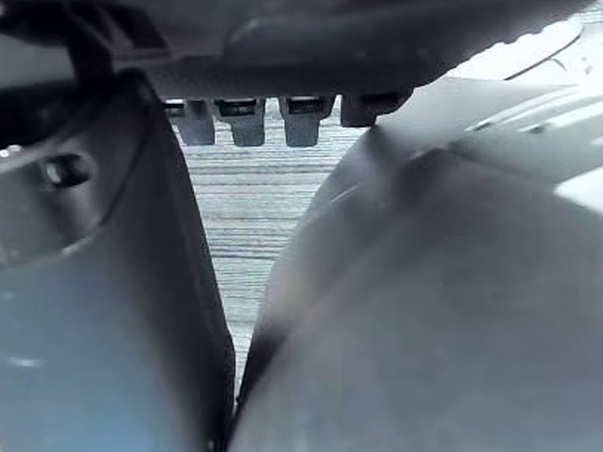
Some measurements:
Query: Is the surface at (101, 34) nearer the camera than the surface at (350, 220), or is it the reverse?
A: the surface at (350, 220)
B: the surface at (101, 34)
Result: B: the surface at (101, 34)
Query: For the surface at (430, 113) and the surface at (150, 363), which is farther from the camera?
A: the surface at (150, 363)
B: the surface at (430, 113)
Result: B: the surface at (430, 113)
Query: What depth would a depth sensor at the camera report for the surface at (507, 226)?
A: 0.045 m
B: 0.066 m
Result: B: 0.066 m
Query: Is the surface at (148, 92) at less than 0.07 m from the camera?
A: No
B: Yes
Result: B: Yes
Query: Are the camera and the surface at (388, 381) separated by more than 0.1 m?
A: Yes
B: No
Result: B: No
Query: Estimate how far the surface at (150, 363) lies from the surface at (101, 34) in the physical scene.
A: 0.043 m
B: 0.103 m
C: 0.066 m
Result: A: 0.043 m
